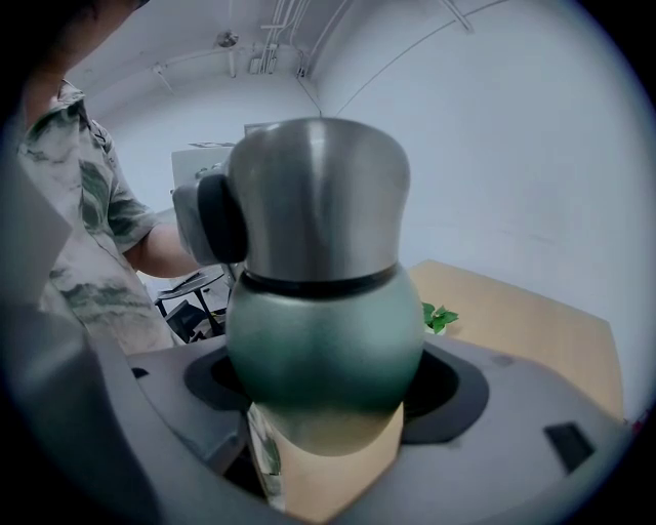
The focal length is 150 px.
- Point (456,327) and the green travel cup at (323,349): which is further from the camera?
A. the green travel cup at (323,349)
B. point (456,327)
- B. point (456,327)
- I want to know how far point (219,288) is from the camera.
A. 798.3 centimeters
B. 379.8 centimeters
C. 180.7 centimeters
- C. 180.7 centimeters
- What's the distance from my viewpoint to point (337,351)?
A. 7.8 centimeters
B. 5.2 centimeters
- A. 7.8 centimeters
- Estimate how far from the lens point (399,330) is.
A. 8.6 centimeters
B. 18.7 centimeters
- A. 8.6 centimeters
- please estimate depth for point (290,230)
A. 16.5 centimeters
B. 8.1 centimeters
- B. 8.1 centimeters
